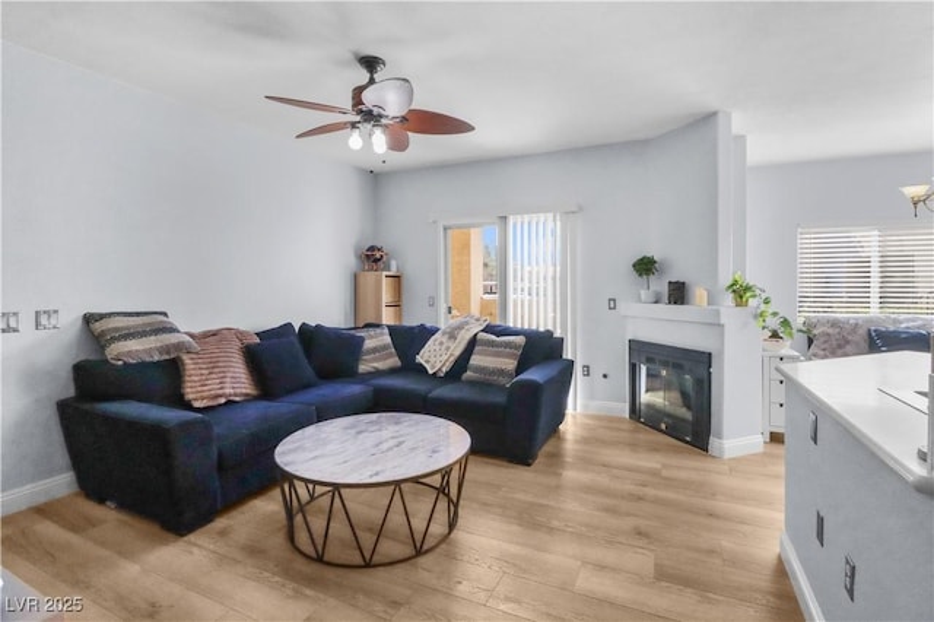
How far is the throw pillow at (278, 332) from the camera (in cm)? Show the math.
Edge pixels: (255, 334), (296, 328)
Actual size ≈ 36.2 cm
Size in pixels = √((296 - 255)² + (334 - 328)²) = 41 px
Focal length ≈ 450 px
Depth = focal length × actual size / size in pixels = 450 × 36.2 / 41 = 397.3 cm
